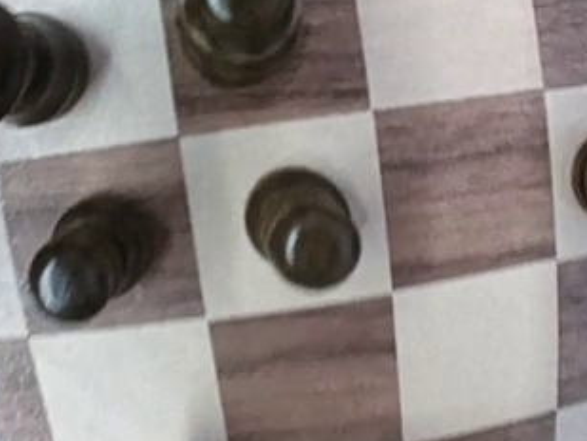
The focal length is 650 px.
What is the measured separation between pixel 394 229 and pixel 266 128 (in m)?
0.03

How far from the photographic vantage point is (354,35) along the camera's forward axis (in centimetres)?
9.9

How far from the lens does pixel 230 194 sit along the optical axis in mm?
102

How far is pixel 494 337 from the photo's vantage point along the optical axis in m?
0.11

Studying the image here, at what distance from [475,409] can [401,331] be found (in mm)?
22

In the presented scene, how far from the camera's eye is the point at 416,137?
103 mm

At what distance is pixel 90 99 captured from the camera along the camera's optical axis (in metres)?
0.10

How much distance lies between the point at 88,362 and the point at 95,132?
0.126 feet

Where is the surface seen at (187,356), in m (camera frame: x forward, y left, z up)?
(0.106, 0.017, -0.023)

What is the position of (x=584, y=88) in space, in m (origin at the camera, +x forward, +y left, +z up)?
(0.104, -0.051, 0.022)

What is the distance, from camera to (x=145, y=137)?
0.10 meters

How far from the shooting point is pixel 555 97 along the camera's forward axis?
0.341ft

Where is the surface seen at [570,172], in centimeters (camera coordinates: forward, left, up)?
(10.7, -4.8, 0.8)

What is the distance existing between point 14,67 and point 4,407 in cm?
6.7

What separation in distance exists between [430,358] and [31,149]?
7.5 cm

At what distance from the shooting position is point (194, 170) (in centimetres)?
10.0

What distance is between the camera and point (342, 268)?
7.9 centimetres

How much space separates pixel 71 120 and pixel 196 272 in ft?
0.10
